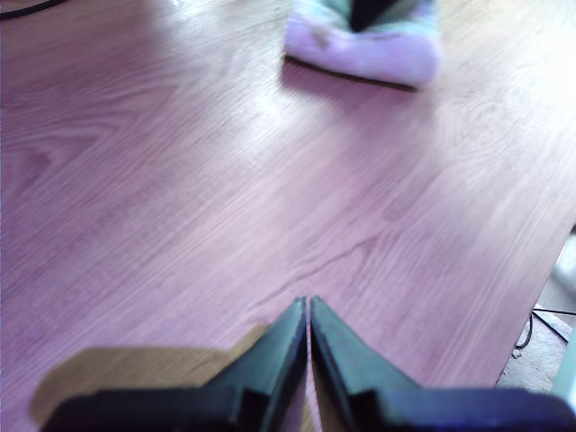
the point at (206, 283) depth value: 218 mm
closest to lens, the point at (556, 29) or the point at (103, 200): the point at (103, 200)
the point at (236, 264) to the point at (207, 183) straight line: 60 mm
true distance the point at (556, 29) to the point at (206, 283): 492 mm
